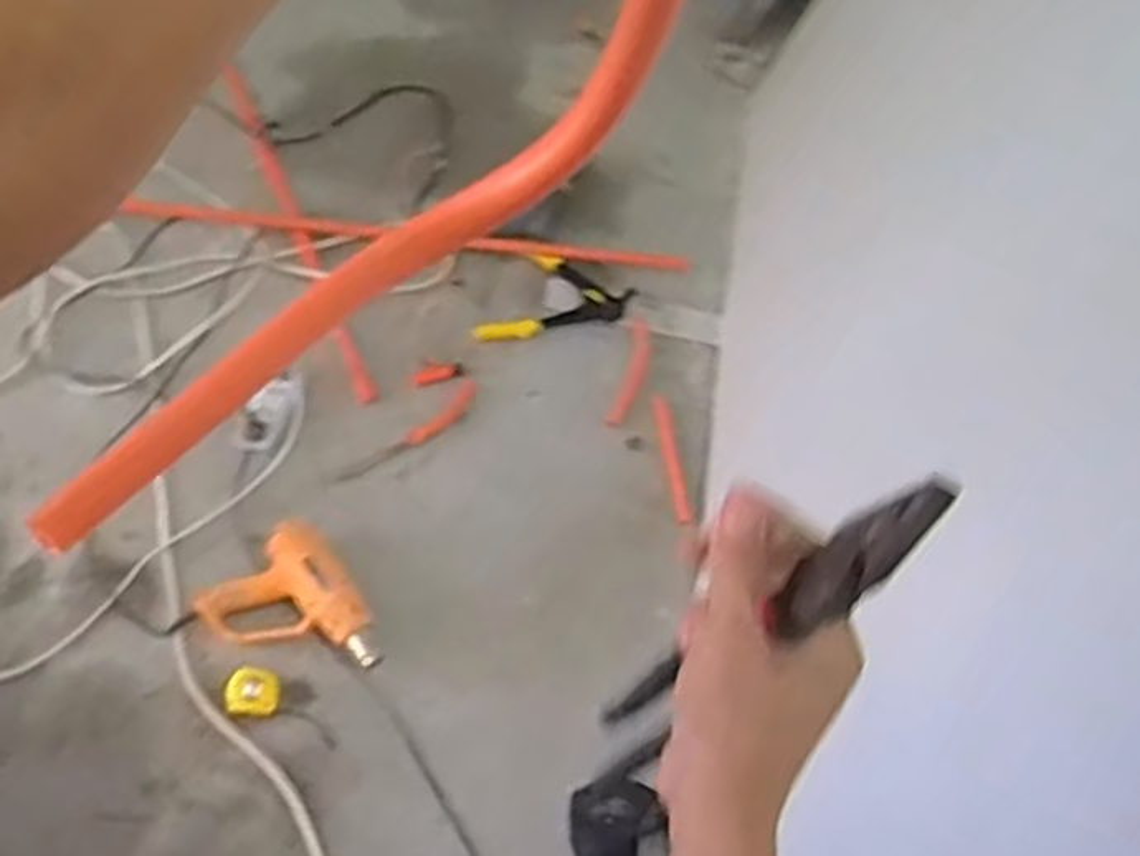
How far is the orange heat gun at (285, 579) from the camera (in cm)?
148.9
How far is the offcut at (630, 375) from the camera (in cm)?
177.1
